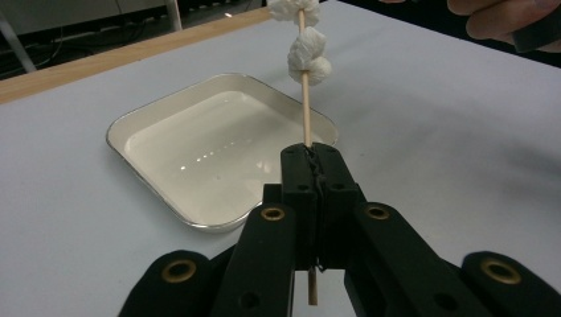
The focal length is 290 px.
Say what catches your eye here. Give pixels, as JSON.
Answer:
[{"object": "wooden skewer", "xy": [304, 105]}]

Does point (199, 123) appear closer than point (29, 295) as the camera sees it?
No

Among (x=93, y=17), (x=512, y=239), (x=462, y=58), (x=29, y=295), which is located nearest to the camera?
(x=29, y=295)

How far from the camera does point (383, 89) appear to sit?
0.332 m

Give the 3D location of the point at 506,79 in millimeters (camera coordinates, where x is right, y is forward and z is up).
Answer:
(293, 367, 101)

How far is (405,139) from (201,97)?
204 mm

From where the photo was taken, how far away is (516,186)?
0.235m

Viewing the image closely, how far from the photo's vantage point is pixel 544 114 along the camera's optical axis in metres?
0.314

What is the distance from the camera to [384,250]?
59 millimetres

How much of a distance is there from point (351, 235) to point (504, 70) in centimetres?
44.4

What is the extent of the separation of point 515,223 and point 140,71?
0.387 metres

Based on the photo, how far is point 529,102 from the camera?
330 millimetres

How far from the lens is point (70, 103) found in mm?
285

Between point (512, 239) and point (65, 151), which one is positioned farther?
point (65, 151)

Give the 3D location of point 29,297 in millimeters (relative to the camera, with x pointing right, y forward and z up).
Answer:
(-138, 158, -78)

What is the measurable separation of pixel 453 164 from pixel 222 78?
235 millimetres

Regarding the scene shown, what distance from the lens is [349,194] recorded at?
0.076 meters

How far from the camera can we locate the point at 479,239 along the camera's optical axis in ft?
0.647
